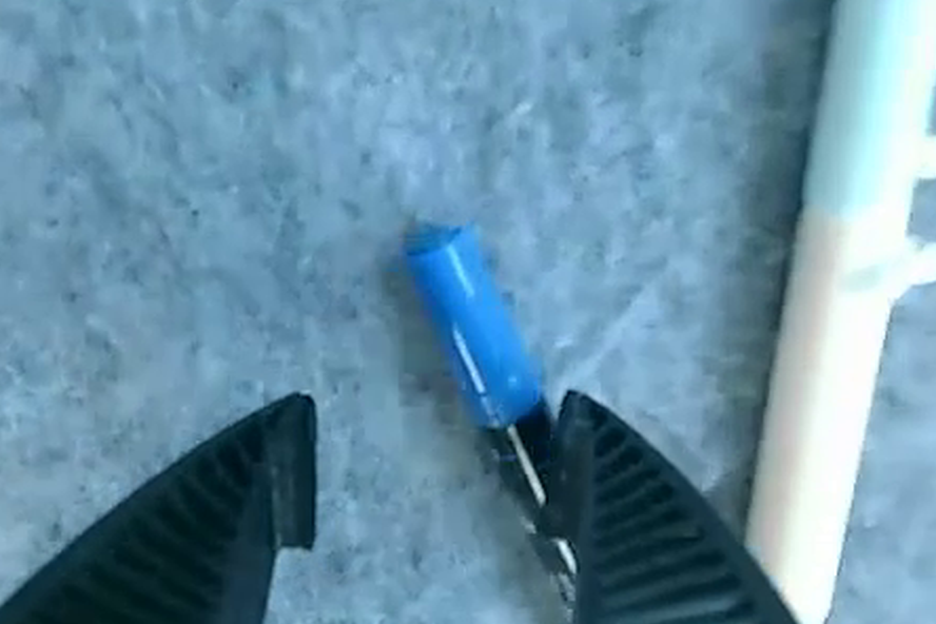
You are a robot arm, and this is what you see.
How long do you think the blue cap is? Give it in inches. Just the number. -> 1.1
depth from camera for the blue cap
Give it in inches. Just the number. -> 4.7
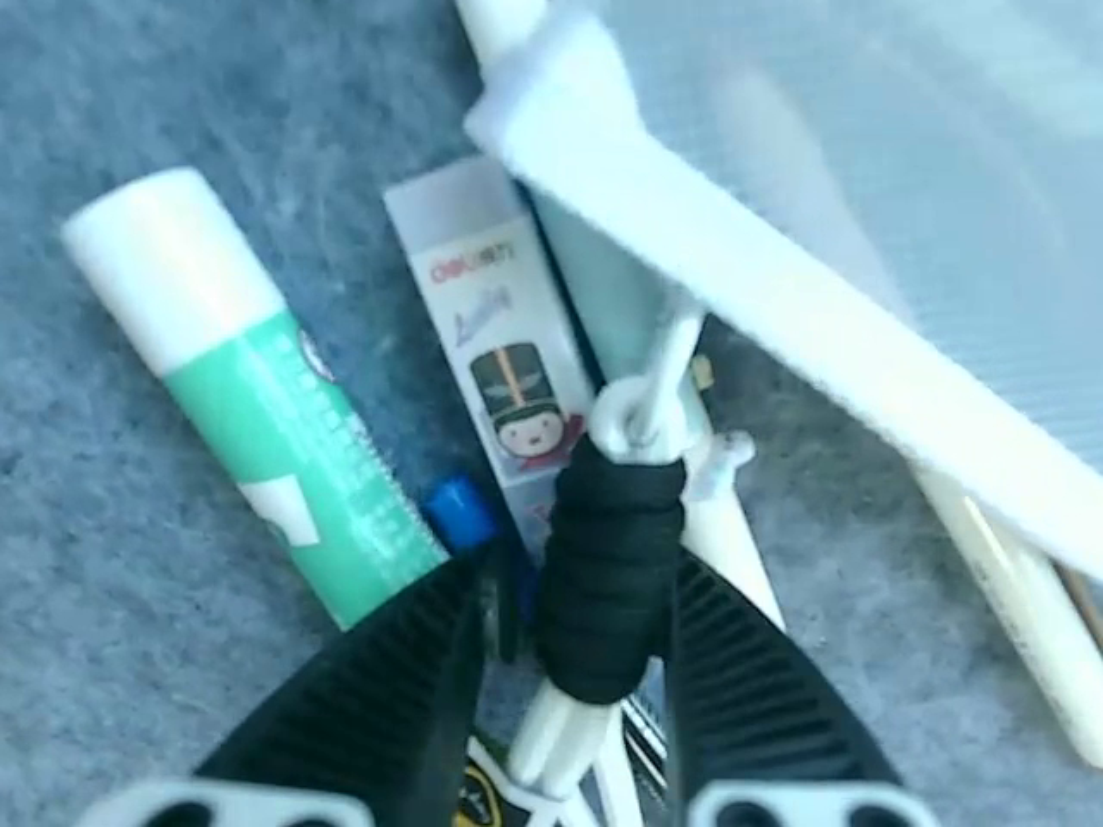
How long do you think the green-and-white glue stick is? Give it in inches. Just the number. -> 2.4
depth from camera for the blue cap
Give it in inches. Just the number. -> 4.6
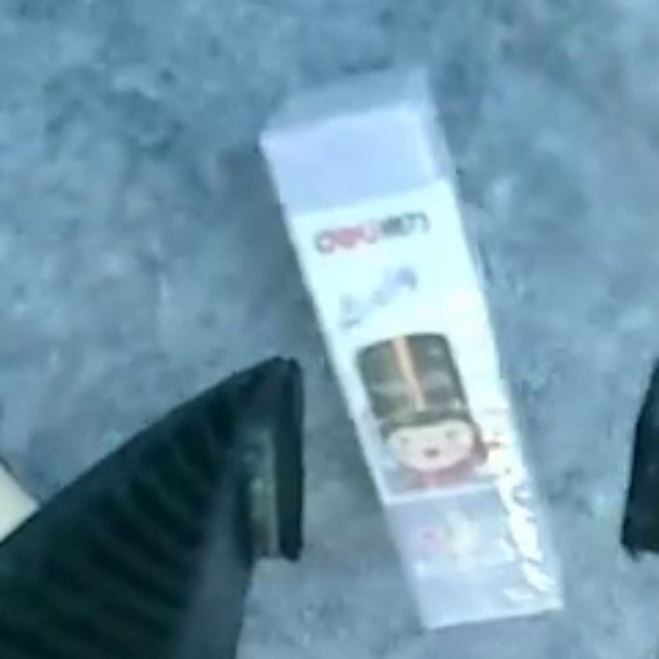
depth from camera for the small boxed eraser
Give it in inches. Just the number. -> 4.5
